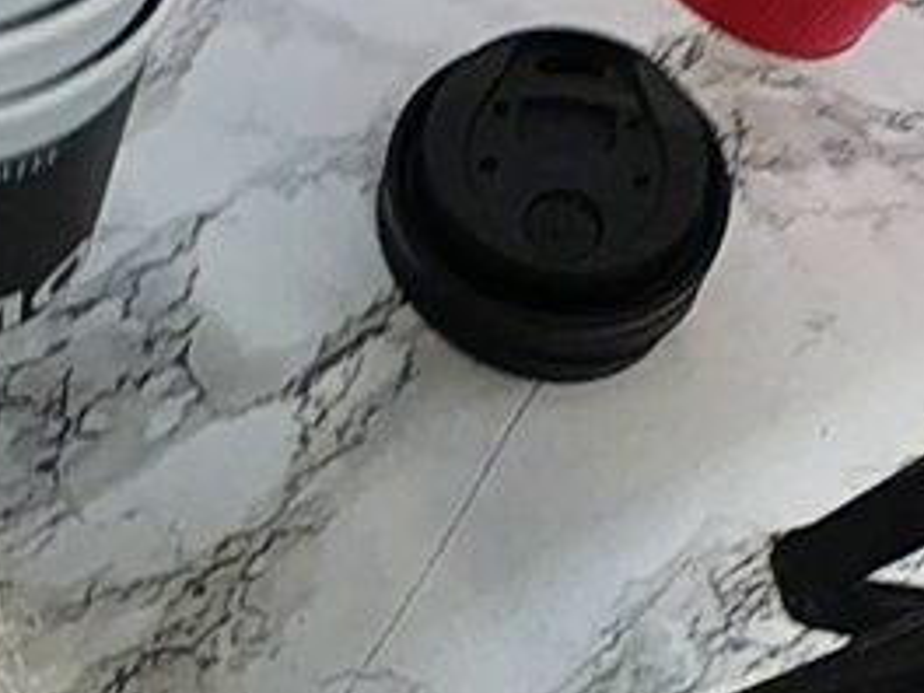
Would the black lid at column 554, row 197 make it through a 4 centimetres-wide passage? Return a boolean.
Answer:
false
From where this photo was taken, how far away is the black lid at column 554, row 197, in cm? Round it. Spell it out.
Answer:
twenty-eight centimetres
